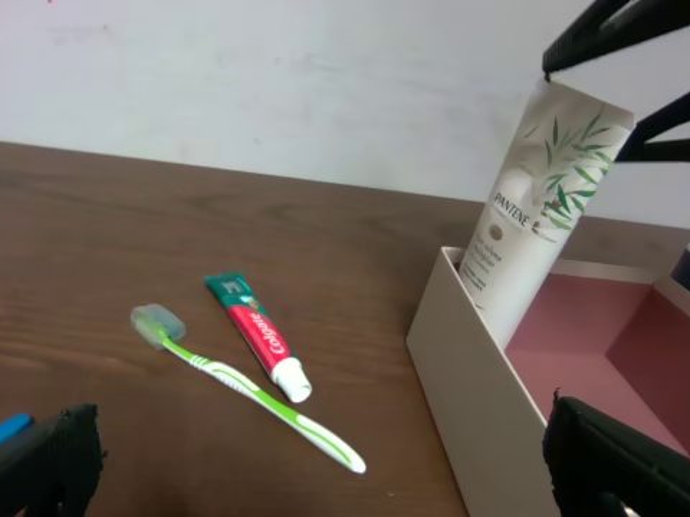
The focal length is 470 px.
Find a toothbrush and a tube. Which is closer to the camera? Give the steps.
Toothbrush: pixel (158, 325), depth: about 32.5 cm
Tube: pixel (574, 128), depth: about 23.6 cm
Comparison: 23.6 < 32.5
Answer: tube
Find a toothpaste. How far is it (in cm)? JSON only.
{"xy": [229, 286], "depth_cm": 37.5}
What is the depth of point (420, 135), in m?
0.595
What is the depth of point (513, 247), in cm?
26.3
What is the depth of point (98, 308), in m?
0.346
